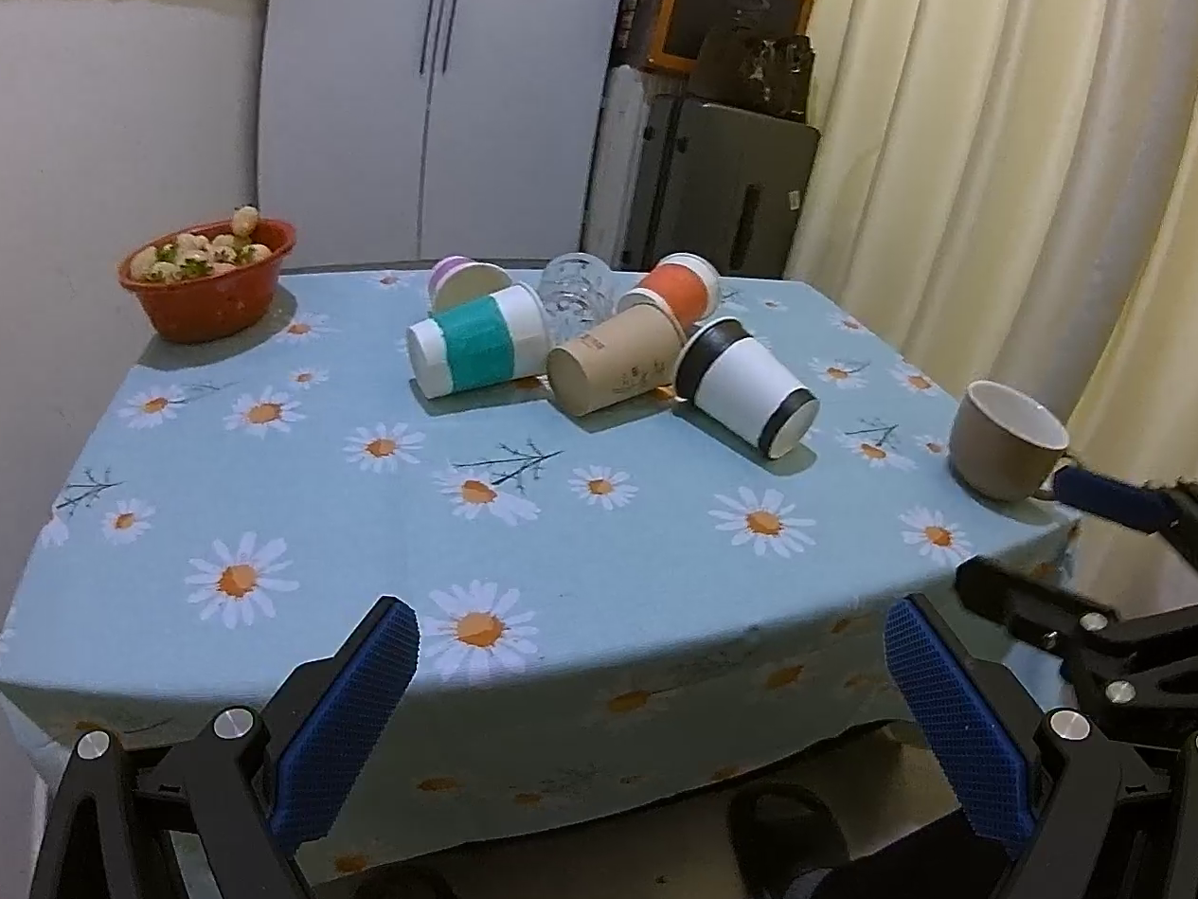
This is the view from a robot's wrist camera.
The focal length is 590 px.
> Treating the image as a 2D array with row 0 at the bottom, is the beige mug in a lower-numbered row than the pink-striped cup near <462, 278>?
Yes
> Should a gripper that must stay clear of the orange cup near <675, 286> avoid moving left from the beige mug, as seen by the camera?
Yes
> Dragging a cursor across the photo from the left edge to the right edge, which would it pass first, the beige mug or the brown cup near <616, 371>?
The brown cup
